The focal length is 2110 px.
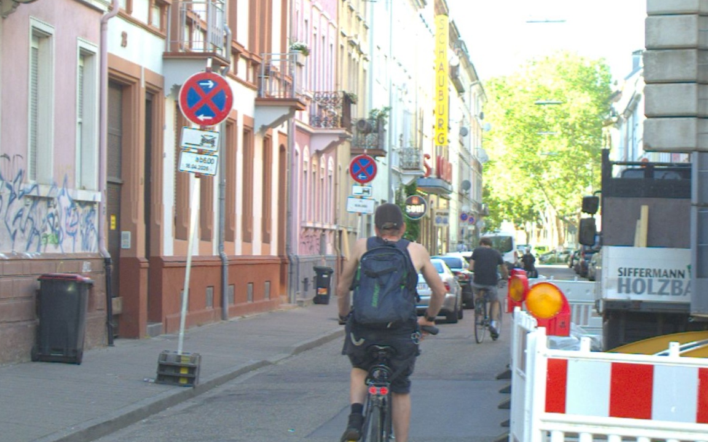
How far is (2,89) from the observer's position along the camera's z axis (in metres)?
23.2

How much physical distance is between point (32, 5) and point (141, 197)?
816cm

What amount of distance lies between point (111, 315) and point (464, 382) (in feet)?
19.9

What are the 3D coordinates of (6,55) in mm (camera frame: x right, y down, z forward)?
(-3846, -1823, 23205)

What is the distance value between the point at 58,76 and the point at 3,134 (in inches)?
104

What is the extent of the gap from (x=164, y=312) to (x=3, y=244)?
9687 millimetres

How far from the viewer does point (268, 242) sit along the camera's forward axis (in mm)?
43528

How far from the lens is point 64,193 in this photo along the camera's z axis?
2549 centimetres

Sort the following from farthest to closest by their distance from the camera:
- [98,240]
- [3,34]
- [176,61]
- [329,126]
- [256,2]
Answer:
[329,126] > [256,2] > [176,61] > [98,240] > [3,34]

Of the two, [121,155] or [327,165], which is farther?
[327,165]

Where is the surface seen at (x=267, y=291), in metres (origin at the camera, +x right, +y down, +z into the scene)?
(-1.77, 1.43, 42.70)

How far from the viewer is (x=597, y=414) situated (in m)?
9.67

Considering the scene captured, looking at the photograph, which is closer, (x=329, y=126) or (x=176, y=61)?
(x=176, y=61)

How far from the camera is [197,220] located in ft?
117

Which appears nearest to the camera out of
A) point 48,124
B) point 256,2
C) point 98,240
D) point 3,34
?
point 3,34

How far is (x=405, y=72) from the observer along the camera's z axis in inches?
3124

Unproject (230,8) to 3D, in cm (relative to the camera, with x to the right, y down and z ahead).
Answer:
(-195, -334, 3334)

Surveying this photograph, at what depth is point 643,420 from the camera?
31.4 feet

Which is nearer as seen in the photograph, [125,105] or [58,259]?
[58,259]

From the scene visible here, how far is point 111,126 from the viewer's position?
28.2 meters

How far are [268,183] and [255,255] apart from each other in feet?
9.80

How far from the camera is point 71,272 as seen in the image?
80.0 feet

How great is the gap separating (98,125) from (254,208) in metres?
13.4
